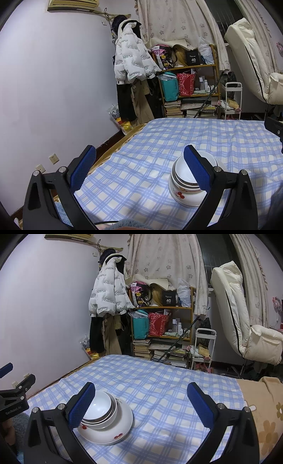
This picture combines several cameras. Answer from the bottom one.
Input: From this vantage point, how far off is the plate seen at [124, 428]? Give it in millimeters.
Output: 262 millimeters
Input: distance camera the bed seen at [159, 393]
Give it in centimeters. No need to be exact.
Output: 41 centimeters
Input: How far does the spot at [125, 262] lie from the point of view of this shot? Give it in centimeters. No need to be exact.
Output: 106 centimeters
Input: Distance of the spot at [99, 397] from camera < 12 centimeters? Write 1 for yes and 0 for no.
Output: 0
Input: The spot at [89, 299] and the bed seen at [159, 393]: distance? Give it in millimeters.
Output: 1103 millimeters
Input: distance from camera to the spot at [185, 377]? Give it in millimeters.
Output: 488 millimeters
